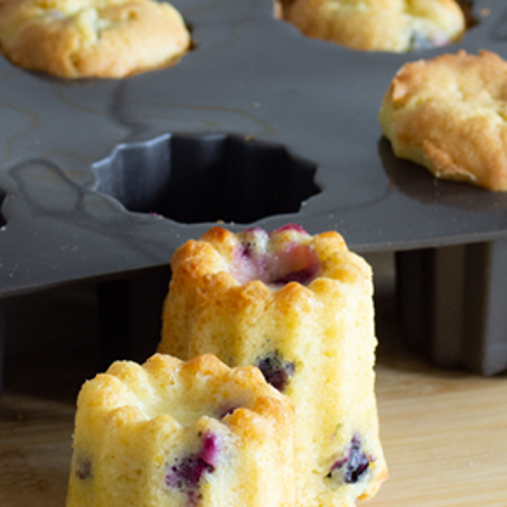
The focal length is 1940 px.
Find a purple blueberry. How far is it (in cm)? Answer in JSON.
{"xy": [194, 471], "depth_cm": 36.2}
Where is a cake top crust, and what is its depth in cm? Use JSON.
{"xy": [500, 125], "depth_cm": 46.7}
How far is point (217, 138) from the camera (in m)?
0.50
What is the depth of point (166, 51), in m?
0.54
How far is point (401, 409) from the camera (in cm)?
47.2
